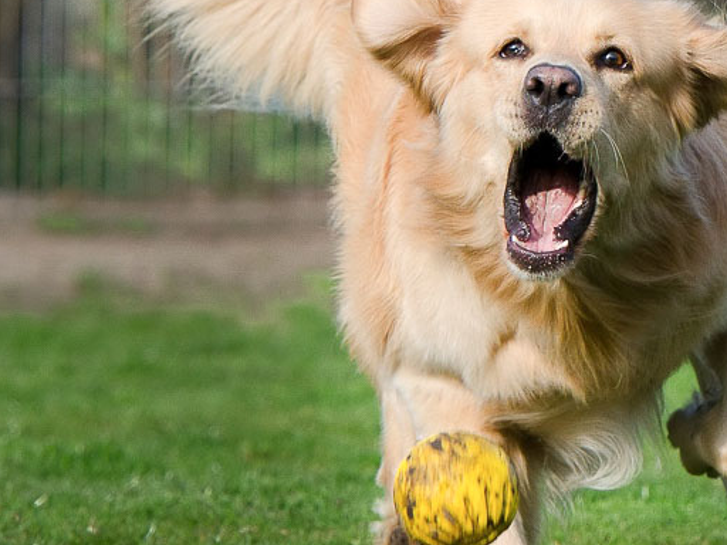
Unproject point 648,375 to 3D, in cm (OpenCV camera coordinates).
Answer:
(69, 25, 397)

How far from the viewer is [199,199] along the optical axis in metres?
11.1

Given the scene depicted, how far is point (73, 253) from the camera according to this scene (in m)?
10.6

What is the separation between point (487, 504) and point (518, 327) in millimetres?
497

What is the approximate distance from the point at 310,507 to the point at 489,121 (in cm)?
214

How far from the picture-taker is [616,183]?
3595 millimetres

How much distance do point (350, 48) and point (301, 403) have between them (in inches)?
114

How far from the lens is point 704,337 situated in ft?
13.0

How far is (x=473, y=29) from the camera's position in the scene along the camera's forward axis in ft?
12.3

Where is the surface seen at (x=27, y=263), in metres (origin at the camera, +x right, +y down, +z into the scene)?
(-2.15, -0.06, 10.42)

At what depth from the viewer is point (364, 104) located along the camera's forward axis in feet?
15.4

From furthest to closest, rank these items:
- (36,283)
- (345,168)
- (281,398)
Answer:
1. (36,283)
2. (281,398)
3. (345,168)

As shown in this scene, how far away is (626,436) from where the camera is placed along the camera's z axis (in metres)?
4.04

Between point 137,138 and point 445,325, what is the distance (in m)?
7.45

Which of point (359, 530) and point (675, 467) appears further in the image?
point (675, 467)

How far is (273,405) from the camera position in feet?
24.5

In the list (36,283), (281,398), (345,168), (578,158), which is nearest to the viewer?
(578,158)

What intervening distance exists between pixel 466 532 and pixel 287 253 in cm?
733

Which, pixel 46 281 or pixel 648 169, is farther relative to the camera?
pixel 46 281

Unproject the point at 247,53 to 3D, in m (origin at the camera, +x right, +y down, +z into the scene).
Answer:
(-0.38, -0.71, 5.28)

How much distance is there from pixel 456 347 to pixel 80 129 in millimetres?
7551

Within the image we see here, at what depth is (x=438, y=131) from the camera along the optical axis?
3.89 meters
